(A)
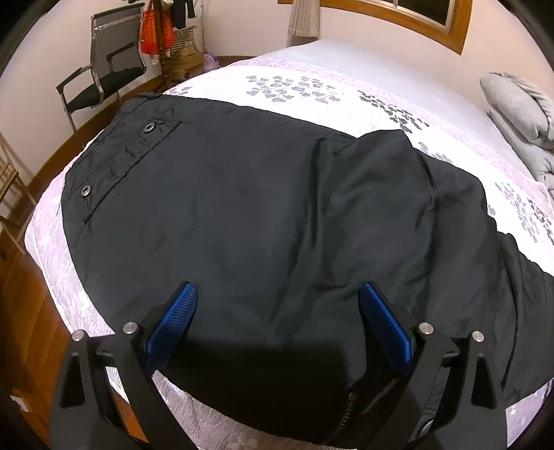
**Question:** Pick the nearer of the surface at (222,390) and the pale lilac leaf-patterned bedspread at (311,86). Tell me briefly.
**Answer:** Looks like the surface at (222,390).

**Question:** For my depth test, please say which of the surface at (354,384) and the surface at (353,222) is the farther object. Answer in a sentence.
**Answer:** The surface at (353,222) is further.

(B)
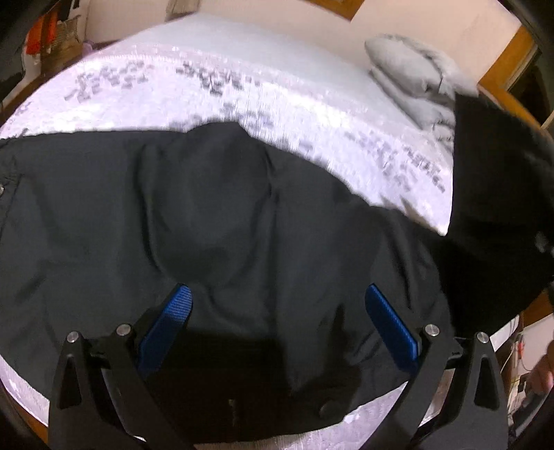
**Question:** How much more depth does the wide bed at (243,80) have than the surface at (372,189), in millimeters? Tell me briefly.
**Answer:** Looks like 57 mm.

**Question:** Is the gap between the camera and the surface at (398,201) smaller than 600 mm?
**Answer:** yes

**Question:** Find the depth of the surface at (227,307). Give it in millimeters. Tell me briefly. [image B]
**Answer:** 132 mm from the camera.

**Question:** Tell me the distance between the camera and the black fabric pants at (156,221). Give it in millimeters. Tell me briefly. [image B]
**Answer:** Estimated at 133 mm.

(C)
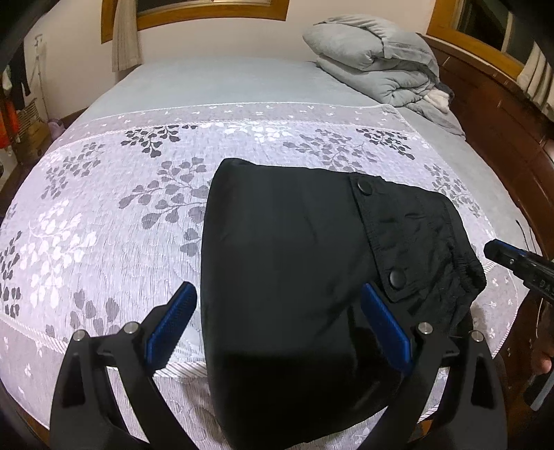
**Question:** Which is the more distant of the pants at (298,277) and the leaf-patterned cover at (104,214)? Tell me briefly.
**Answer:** Probably the leaf-patterned cover.

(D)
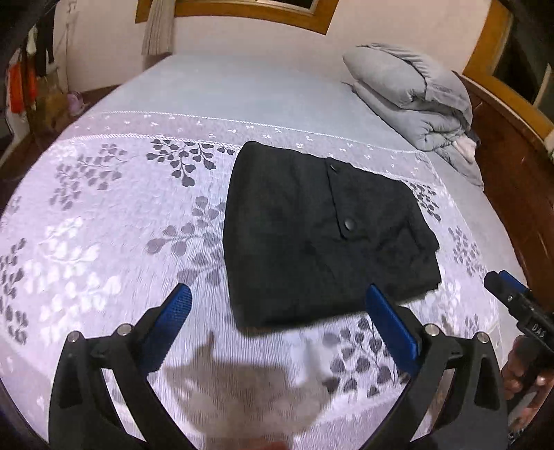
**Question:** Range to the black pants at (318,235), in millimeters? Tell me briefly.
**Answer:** Approximately 228 mm.

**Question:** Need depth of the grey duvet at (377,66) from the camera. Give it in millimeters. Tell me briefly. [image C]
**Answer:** Depth: 701 mm.

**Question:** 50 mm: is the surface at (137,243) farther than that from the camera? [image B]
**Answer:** yes

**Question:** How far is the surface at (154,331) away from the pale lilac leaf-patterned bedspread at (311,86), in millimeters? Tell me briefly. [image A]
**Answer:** About 471 mm, straight-line.

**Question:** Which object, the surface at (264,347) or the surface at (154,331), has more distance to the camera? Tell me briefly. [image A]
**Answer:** the surface at (264,347)

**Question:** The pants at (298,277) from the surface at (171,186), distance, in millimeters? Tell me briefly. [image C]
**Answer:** Just about 246 mm.

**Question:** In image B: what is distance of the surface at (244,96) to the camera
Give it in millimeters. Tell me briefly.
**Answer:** Roughly 322 mm from the viewpoint.

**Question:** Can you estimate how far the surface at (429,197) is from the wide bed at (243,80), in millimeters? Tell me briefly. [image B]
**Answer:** ~482 mm

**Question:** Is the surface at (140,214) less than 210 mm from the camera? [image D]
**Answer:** no

